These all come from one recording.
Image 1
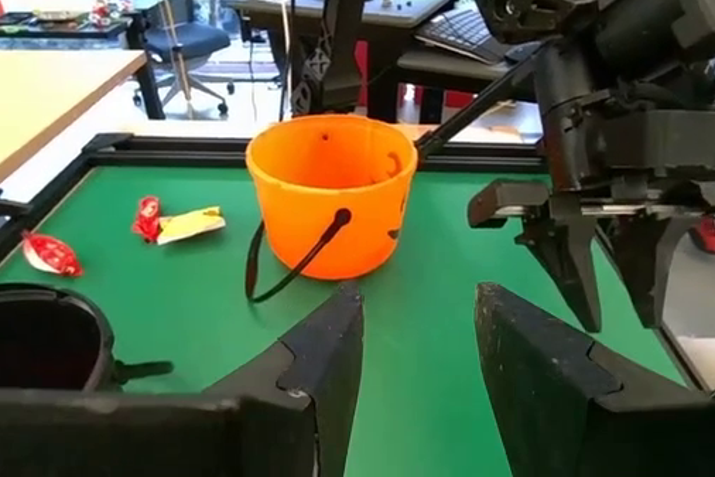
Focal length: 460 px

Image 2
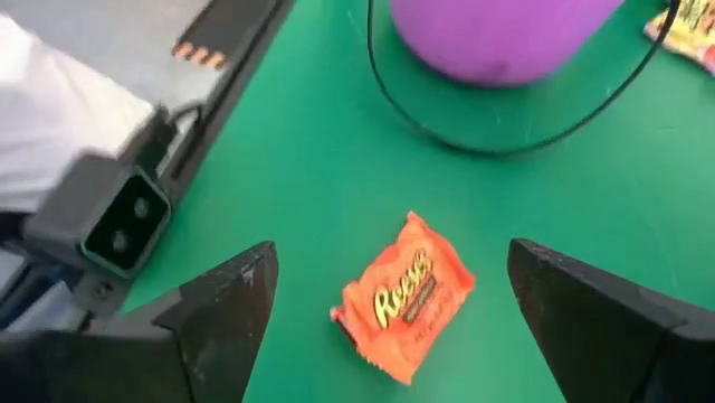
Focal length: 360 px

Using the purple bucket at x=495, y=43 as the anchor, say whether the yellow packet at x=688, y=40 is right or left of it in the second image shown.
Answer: right
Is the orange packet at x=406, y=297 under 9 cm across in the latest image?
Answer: yep
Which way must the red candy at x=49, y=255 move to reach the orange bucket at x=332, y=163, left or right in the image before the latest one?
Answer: right
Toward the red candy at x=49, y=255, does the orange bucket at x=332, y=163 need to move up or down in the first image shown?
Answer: down
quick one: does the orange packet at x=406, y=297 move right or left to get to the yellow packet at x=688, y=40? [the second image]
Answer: right
